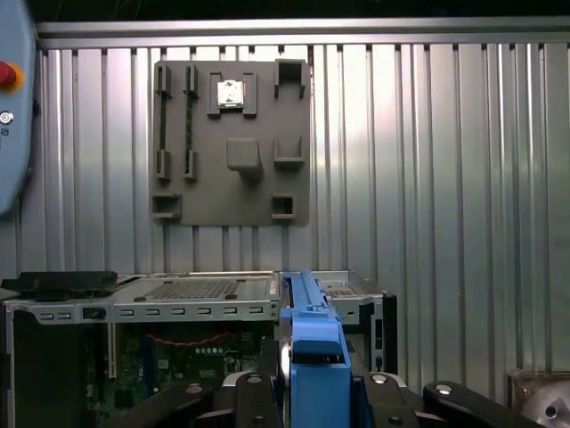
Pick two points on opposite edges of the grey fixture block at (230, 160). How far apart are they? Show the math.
True span ≈ 21.5 cm
Edge pixels: (230, 61), (230, 225)
Apparent span = 225 − 61 = 164 px
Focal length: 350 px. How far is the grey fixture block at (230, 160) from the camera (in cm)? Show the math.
Depth = focal length × true span ÷ apparent span = 350 × 21.5 ÷ 164 = 45.9 cm
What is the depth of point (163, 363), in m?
0.451
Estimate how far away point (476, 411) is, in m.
0.095
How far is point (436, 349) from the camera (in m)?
0.476
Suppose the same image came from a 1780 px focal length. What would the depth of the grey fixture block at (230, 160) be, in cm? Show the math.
Depth = focal length × true span ÷ apparent span = 1780 × 21.5 ÷ 164 = 233.4 cm
